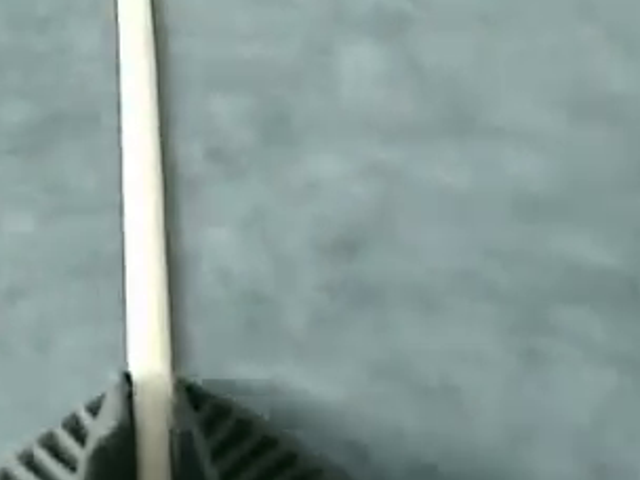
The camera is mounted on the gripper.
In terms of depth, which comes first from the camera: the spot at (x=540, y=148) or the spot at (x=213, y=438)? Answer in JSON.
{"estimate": "spot at (x=213, y=438)"}

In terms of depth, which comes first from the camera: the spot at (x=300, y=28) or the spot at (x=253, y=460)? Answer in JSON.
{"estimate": "spot at (x=253, y=460)"}

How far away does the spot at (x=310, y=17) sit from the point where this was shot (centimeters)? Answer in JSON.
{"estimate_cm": 15.0}

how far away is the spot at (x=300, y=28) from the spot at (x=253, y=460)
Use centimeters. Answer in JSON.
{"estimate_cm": 7.2}

